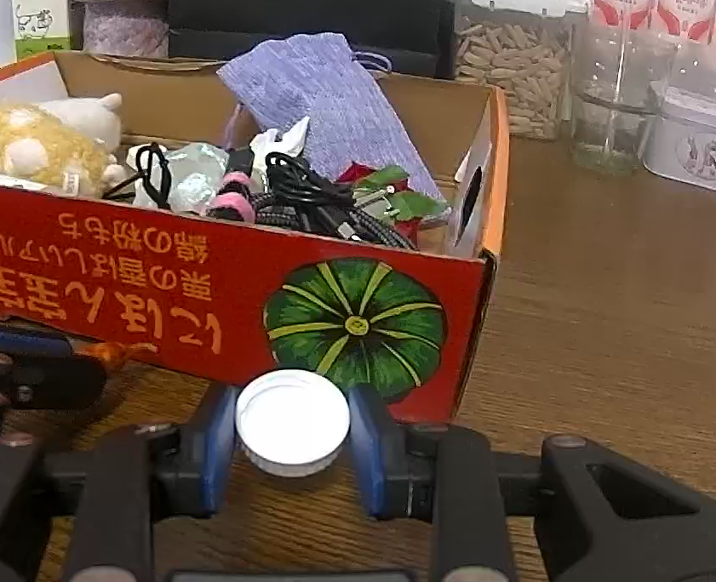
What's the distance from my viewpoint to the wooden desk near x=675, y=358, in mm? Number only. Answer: 268
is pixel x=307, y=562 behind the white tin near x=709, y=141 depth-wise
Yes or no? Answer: No
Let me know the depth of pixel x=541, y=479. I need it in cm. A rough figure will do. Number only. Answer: 9
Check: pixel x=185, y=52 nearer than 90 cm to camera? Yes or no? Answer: Yes
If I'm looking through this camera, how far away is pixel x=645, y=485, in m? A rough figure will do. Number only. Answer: 0.08
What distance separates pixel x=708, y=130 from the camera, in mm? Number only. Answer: 447
